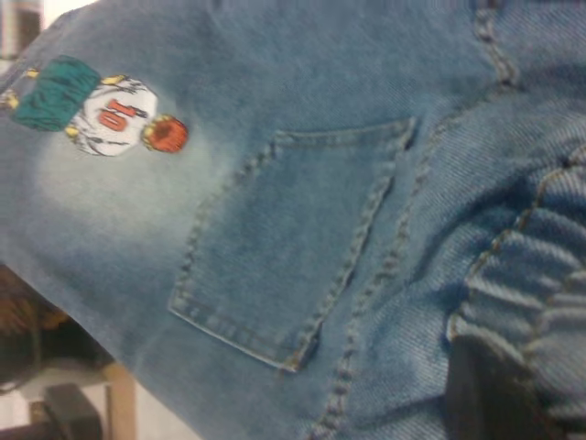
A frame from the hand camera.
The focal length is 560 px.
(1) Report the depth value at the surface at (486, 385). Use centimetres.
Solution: Close to 10.0 centimetres.
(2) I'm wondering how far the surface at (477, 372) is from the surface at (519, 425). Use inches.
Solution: My estimate is 0.7 inches.
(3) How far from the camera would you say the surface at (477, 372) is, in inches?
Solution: Looks like 4.1 inches.
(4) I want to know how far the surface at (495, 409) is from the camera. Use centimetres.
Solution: 9.3 centimetres or so.
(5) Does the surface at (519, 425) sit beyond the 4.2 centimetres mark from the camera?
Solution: Yes
